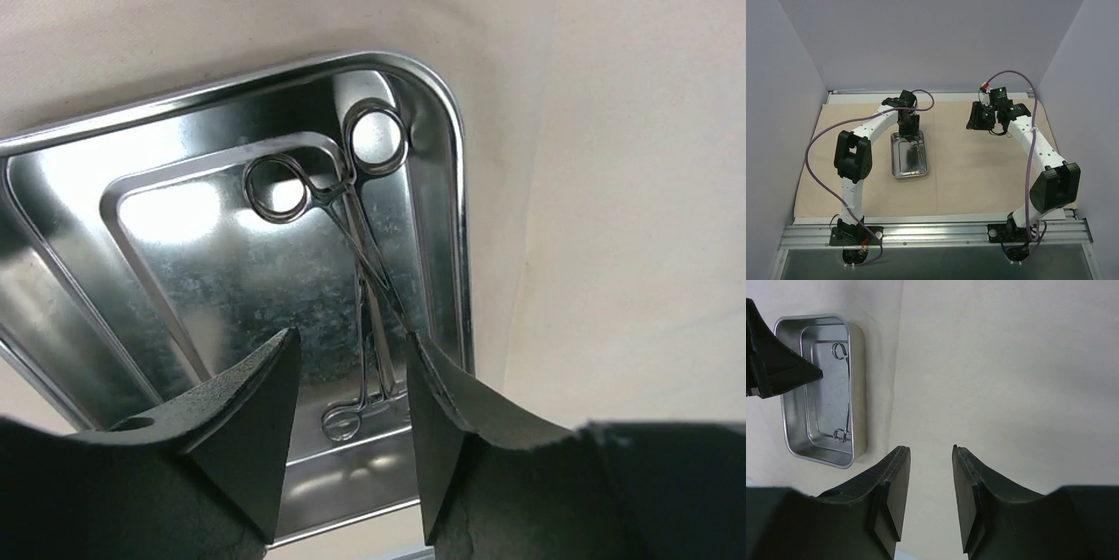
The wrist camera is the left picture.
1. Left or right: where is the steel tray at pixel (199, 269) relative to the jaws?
left
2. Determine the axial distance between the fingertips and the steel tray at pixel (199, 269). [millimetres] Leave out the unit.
45
